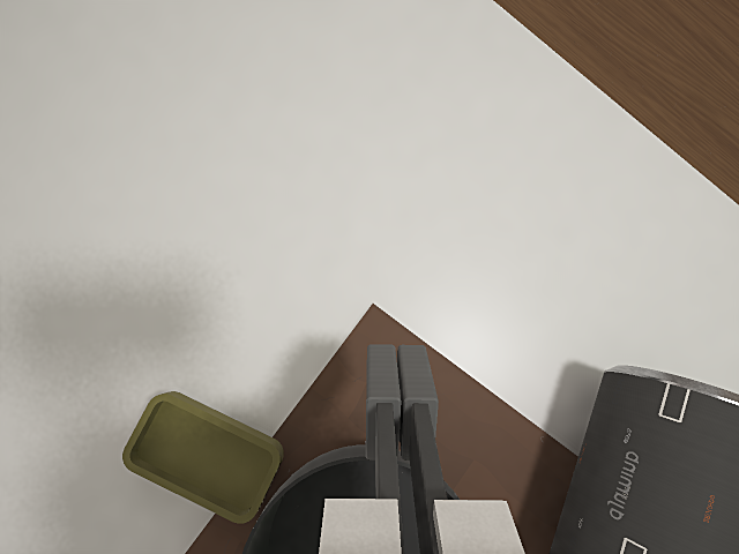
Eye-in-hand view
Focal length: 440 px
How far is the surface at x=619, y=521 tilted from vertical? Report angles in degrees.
34
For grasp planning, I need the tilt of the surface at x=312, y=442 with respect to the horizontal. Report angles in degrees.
0
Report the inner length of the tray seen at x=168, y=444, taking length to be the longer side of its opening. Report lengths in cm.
6.7
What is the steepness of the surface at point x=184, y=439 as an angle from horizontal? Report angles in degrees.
0
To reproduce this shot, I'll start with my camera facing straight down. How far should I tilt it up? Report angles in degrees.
9
